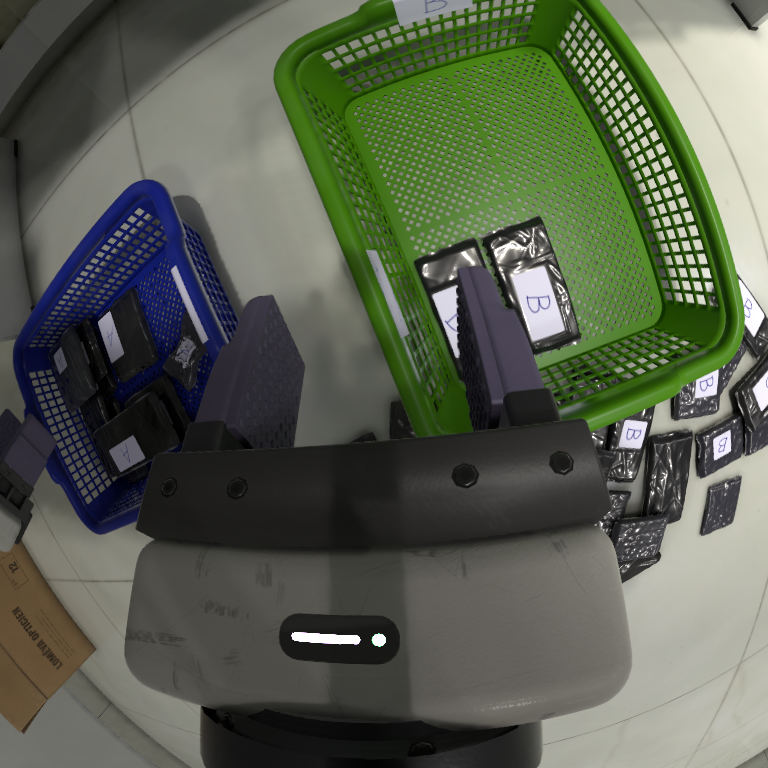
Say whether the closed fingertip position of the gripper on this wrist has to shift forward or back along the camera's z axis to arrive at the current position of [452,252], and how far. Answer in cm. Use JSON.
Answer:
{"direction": "forward", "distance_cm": 14.7}

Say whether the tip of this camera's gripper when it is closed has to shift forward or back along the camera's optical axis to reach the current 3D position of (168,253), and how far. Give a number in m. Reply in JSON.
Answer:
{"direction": "forward", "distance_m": 0.101}

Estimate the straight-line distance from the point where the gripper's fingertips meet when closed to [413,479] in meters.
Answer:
0.077

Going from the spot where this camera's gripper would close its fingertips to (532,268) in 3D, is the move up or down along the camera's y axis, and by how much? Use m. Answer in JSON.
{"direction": "up", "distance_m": 0.069}

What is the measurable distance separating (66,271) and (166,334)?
0.133 m

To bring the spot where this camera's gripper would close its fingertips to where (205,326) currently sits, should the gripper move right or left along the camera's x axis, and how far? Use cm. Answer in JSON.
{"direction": "left", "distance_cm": 12.0}

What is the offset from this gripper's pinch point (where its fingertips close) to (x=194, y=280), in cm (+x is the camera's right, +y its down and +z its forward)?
(-13.1, -5.2, 10.8)

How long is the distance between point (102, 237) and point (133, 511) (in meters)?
0.271

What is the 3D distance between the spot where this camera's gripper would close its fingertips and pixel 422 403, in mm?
115

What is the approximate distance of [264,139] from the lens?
0.953 ft

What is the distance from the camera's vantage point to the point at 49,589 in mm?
578

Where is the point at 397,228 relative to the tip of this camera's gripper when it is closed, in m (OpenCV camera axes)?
(0.015, -0.106, 0.160)

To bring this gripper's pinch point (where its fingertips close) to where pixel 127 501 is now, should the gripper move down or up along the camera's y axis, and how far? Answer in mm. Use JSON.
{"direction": "down", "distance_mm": 159}

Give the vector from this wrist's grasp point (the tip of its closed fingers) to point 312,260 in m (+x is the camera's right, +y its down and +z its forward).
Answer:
(-0.058, -0.086, 0.180)

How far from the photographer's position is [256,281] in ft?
1.056

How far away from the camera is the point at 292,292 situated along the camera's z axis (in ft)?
1.046

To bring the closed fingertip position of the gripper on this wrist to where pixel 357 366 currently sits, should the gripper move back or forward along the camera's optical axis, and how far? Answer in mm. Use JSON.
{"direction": "forward", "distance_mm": 194}

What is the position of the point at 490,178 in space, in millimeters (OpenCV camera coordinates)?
(88, -169, 267)

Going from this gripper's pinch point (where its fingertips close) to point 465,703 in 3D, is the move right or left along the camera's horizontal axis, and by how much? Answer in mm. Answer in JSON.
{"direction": "right", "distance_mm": 16}

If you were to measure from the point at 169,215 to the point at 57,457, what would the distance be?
1.121 feet
